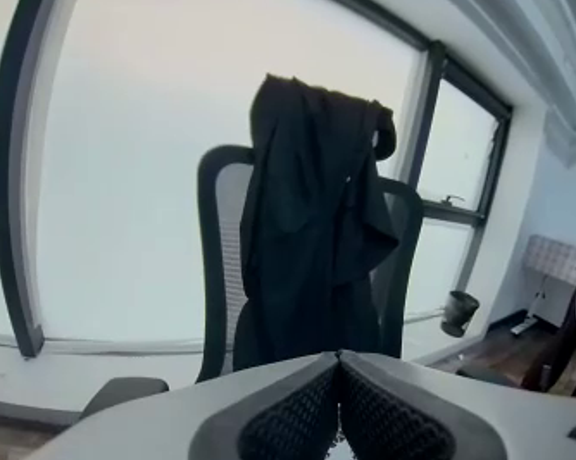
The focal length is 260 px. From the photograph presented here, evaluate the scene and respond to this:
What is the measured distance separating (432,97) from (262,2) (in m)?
0.917

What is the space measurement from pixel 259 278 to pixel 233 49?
2.844ft

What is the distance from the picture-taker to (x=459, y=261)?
65.19 inches

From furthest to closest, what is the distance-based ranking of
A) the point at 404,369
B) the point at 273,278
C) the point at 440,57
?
1. the point at 440,57
2. the point at 273,278
3. the point at 404,369

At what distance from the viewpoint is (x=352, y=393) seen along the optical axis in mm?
92

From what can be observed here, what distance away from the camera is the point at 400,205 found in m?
0.600

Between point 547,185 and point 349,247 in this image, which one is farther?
point 547,185

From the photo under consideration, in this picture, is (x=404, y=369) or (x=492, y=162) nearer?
(x=404, y=369)

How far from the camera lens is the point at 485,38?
0.844m

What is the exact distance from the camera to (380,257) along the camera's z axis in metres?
0.548

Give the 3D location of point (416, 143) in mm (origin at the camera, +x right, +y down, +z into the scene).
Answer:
(633, -436, 1164)

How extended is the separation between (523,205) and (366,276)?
166.0cm

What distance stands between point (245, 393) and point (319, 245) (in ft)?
1.424

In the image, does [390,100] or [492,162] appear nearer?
[390,100]

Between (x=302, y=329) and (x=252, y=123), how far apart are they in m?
0.434

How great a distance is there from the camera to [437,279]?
1.614 meters

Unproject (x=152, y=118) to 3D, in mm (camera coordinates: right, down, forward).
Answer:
(-487, -390, 853)

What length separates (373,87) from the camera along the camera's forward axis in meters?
1.089

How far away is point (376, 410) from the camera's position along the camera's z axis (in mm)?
78

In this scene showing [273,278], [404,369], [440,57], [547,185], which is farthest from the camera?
[547,185]

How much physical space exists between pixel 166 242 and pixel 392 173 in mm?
1093

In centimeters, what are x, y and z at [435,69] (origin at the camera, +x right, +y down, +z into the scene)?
(73.5, -83.7, 107.9)

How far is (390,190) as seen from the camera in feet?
1.953
